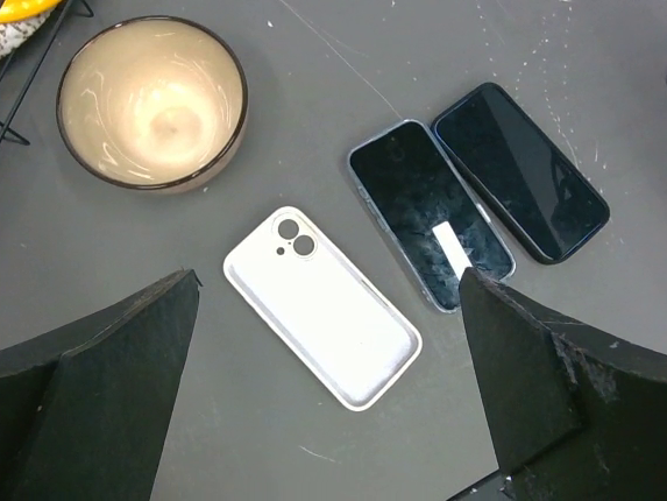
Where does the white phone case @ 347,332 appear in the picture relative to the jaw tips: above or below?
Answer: below
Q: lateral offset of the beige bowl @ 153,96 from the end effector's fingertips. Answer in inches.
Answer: left 5
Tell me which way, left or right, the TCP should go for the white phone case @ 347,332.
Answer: right
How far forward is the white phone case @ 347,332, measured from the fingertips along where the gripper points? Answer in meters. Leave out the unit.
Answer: 0.08
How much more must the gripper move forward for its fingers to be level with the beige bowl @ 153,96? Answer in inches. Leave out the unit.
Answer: 9
